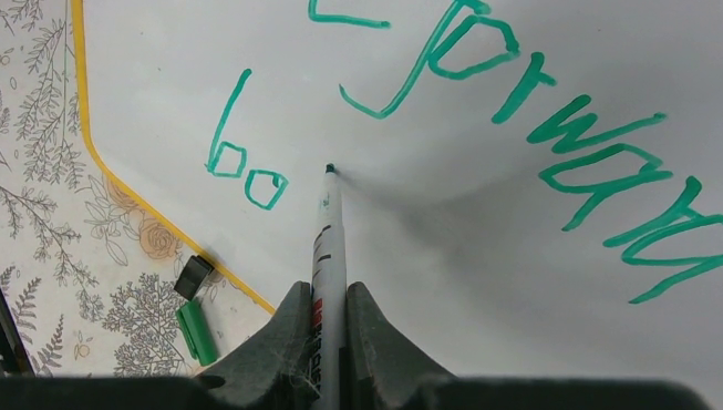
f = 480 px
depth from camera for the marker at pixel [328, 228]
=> It's roughly 151mm from the lens.
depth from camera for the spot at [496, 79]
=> It's roughly 139mm from the lens.
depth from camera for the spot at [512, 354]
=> It's roughly 192mm from the lens.
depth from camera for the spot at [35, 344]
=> It's roughly 298mm from the lens.
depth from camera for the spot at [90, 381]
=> It's roughly 32mm from the lens.
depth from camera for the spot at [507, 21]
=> It's roughly 130mm from the lens.
